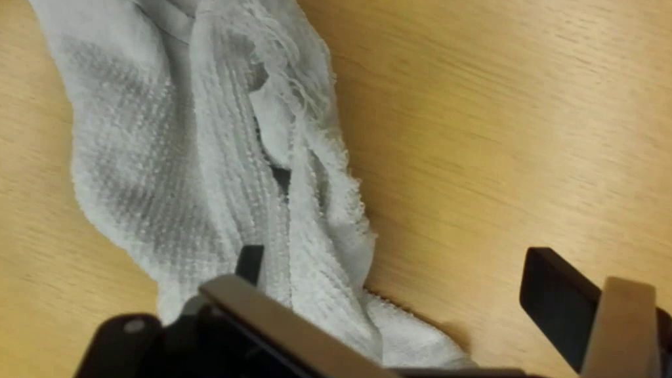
| camera distance difference the spot at (439, 361) vs the towel located at (139, 152) | 0.046 m |
| distance camera to the table located at (525, 114) | 0.253 m |
| depth to the spot at (564, 365) | 0.280 m |
| camera range to the spot at (299, 174) | 0.224 m |
| the spot at (387, 8) depth | 0.248 m |
| the spot at (438, 344) distance from viewpoint | 0.280 m |
| the spot at (246, 300) depth | 0.108 m |
